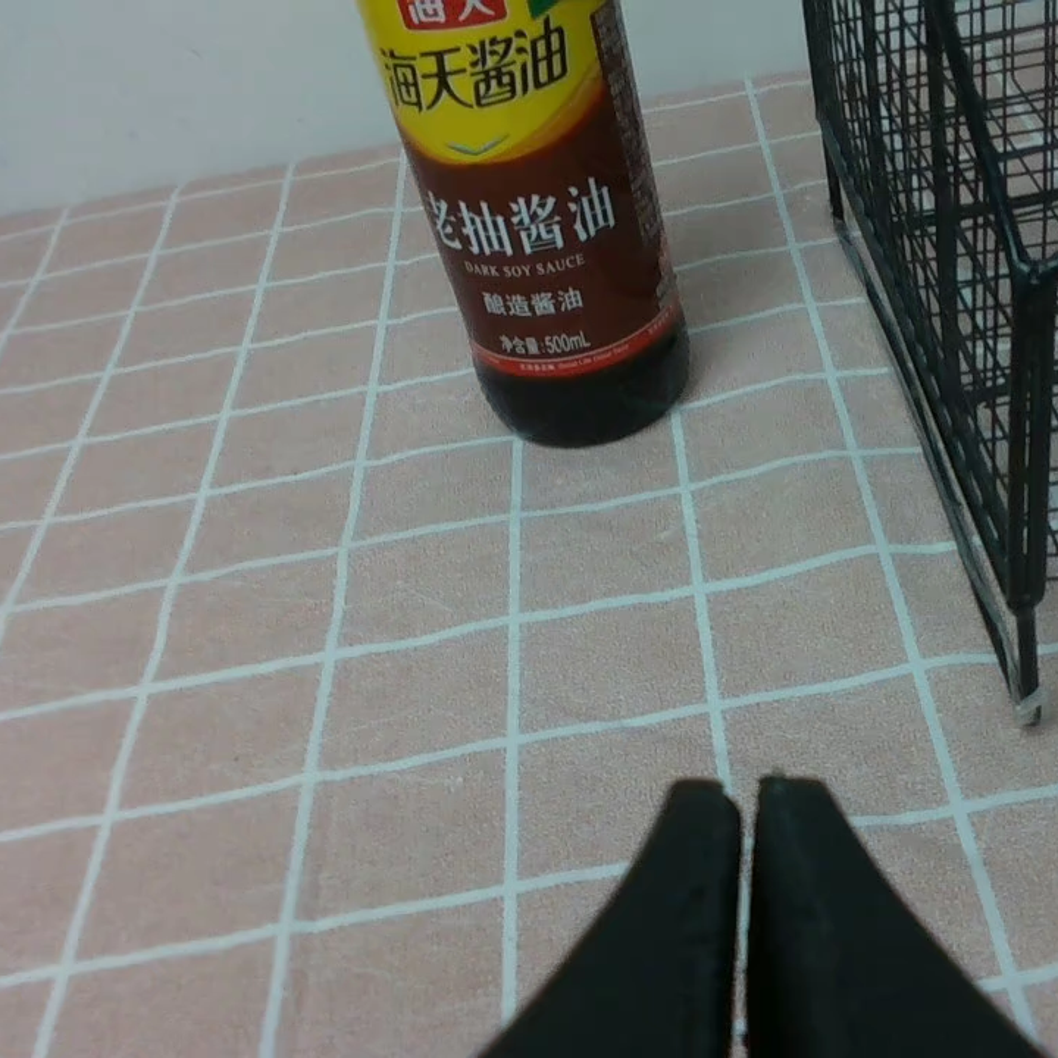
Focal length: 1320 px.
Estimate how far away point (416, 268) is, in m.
0.48
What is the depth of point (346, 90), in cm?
54.6
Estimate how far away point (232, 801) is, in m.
0.31
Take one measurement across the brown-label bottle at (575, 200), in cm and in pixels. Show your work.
Physical span ≈ 5.8 cm
Endpoints: (433, 230), (653, 184)
Span in the image = √((653 − 433)² + (230 − 184)²) = 225 px
